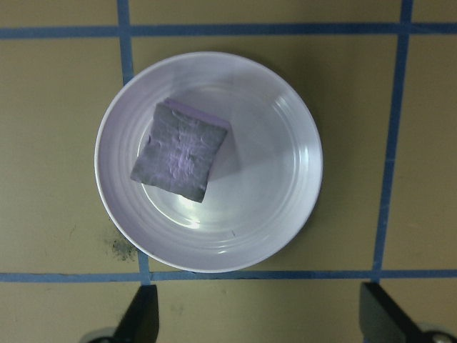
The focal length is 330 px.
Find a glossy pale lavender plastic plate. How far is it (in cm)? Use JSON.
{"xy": [264, 185], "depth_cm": 33.2}
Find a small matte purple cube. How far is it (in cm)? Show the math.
Position in the image: (175, 161)
Opposite edges: (165, 189), (195, 109)
Apparent span = √((195 - 165)² + (189 - 109)²) = 85 px
True span ≈ 8.0 cm
Distance = focal length × true span / apparent span = 330 × 8.0 / 85 = 31.1 cm
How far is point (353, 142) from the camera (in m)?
0.33
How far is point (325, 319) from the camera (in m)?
0.38
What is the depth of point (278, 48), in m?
0.30
